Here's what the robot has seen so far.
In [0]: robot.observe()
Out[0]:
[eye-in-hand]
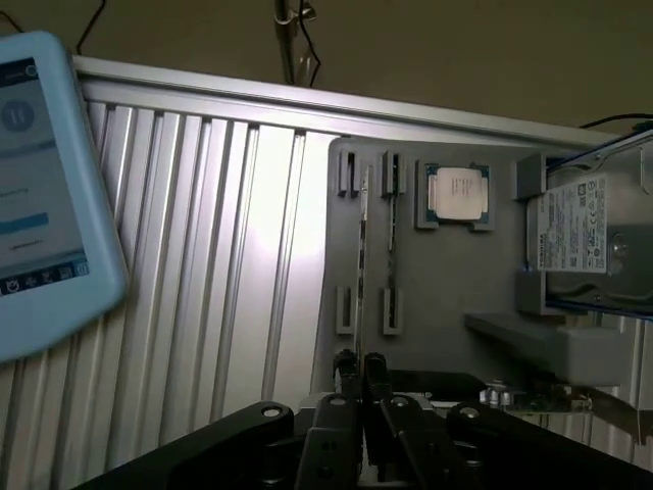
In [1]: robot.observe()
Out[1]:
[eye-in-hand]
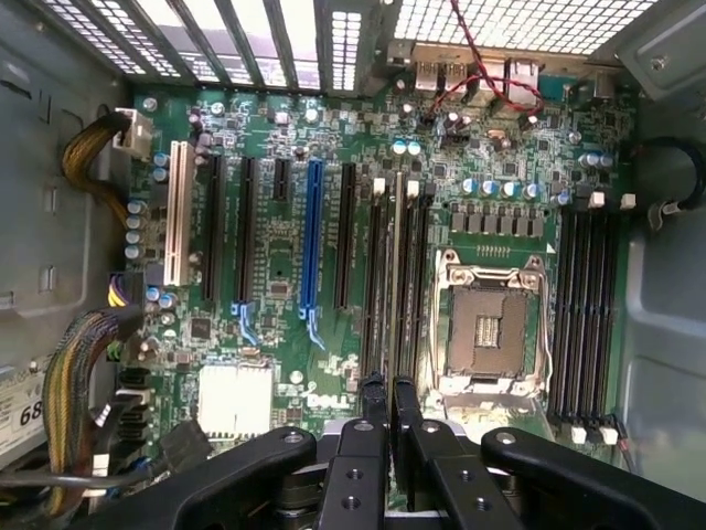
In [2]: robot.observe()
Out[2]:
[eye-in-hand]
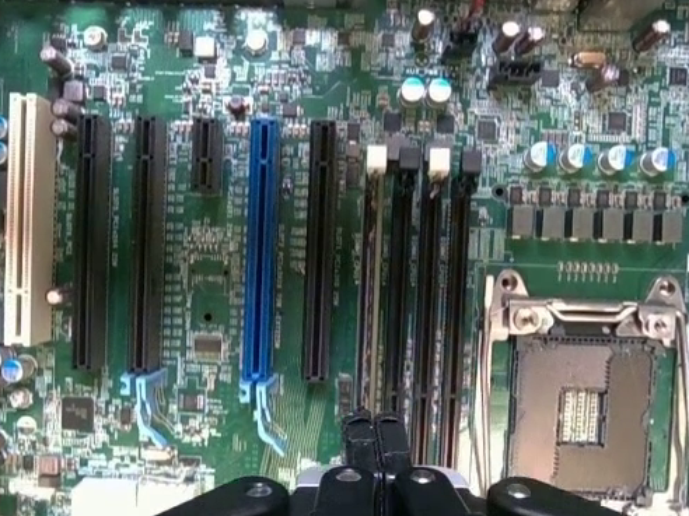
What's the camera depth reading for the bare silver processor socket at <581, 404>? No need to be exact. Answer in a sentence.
In camera coordinates, the bare silver processor socket at <581, 404> has a depth of 20 cm.
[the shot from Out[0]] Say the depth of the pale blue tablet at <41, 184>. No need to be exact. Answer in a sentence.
Measured from the camera, the pale blue tablet at <41, 184> is 29 cm away.
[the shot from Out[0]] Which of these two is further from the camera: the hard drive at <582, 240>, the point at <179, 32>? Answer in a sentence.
Measured from the camera, the farther of the hard drive at <582, 240> and the point at <179, 32> is the point at <179, 32>.
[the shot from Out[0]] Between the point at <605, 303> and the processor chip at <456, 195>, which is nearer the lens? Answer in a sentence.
Looking at the processor chip at <456, 195> and the point at <605, 303>, what sits nearer the lens is the point at <605, 303>.
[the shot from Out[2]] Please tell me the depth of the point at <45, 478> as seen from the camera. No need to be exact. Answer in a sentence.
The point at <45, 478> is at a depth of 20 cm.
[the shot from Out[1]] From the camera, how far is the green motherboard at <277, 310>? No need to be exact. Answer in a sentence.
The green motherboard at <277, 310> is at a depth of 28 cm.
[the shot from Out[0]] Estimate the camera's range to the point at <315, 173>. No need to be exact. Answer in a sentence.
Looking through the camera, the point at <315, 173> is about 34 cm away.
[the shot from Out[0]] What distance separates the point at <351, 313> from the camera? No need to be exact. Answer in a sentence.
The distance between the lens and the point at <351, 313> is 31 cm.
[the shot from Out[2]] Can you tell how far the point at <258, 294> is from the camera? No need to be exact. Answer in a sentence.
The z-distance from the camera to the point at <258, 294> is 19 cm.
